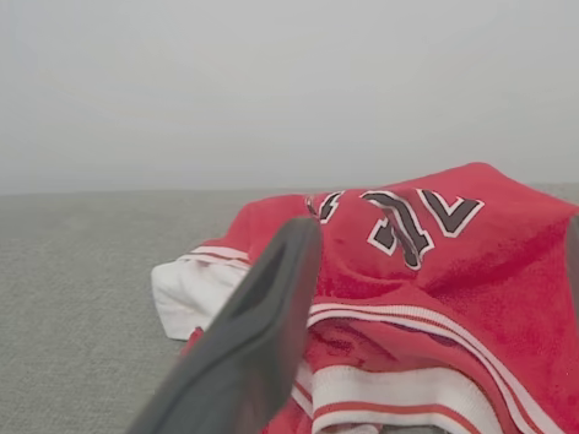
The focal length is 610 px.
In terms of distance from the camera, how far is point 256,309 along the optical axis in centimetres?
9.1

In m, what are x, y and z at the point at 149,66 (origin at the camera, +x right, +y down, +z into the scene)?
(-0.153, -0.166, 0.700)

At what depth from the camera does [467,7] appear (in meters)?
0.572

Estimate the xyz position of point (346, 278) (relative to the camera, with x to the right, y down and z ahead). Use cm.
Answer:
(2.6, 2.8, 28.8)

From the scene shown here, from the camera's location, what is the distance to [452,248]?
0.938 feet

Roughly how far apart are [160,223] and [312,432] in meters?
0.259

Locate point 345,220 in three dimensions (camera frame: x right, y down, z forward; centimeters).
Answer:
(2.6, 0.2, 29.7)

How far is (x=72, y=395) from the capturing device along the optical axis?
1.118ft

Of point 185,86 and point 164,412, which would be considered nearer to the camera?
point 164,412

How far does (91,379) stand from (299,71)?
40.2 centimetres

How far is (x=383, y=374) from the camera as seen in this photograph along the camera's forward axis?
0.870 ft

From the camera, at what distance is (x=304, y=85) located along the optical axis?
66.2 cm

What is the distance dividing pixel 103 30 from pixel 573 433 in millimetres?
625

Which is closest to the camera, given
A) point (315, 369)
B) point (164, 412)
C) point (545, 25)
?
point (164, 412)

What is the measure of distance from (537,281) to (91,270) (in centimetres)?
29.4

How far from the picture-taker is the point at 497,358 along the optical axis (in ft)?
0.845

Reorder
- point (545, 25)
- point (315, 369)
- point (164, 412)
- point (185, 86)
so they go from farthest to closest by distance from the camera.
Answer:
1. point (185, 86)
2. point (545, 25)
3. point (315, 369)
4. point (164, 412)

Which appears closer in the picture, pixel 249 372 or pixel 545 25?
pixel 249 372

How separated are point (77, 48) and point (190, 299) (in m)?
0.471

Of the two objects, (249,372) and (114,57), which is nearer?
(249,372)

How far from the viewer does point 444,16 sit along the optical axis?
0.583 m

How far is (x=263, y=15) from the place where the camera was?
634 mm

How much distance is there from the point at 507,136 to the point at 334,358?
447mm
